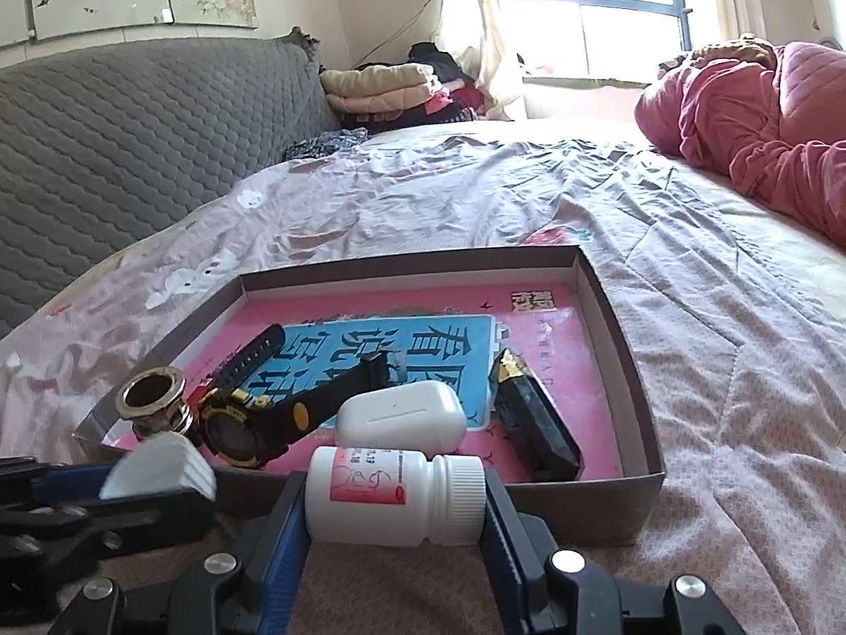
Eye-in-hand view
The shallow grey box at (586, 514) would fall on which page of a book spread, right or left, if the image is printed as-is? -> right
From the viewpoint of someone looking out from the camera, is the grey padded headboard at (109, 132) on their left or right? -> left
